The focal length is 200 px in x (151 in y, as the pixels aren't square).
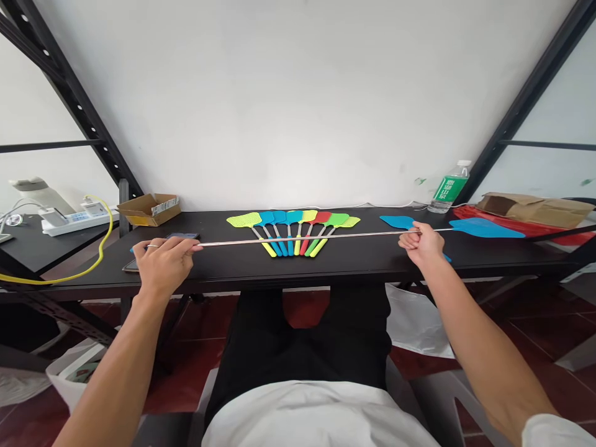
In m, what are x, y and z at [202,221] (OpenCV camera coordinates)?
(-0.312, -0.010, 0.645)

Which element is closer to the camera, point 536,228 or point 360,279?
point 360,279

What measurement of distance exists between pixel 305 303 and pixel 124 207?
880 mm

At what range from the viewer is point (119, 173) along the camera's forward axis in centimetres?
60.4

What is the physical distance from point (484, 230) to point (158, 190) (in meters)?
0.907

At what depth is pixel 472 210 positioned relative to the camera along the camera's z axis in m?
0.614

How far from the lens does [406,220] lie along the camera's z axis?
2.090 ft

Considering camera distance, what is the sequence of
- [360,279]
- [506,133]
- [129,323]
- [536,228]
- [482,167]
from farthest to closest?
[482,167], [506,133], [536,228], [360,279], [129,323]

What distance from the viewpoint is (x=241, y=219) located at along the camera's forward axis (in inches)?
24.92

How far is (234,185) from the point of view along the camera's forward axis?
0.657 metres

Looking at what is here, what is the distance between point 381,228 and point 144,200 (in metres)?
0.764

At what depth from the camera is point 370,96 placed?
550 mm

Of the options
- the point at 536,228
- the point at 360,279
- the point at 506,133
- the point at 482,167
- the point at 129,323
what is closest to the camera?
the point at 129,323

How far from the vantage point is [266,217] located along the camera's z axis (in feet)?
2.111

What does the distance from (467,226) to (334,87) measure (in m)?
0.572

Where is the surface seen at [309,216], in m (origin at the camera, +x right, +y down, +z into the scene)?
(0.037, -0.030, 0.649)

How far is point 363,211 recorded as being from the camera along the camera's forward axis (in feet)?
2.373

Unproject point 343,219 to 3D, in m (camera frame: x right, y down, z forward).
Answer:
(0.145, -0.018, 0.631)

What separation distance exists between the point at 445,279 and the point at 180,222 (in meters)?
0.725

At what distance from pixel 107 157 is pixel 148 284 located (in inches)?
21.45

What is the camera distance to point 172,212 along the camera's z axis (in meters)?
0.667

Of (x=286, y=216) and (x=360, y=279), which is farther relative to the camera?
(x=286, y=216)
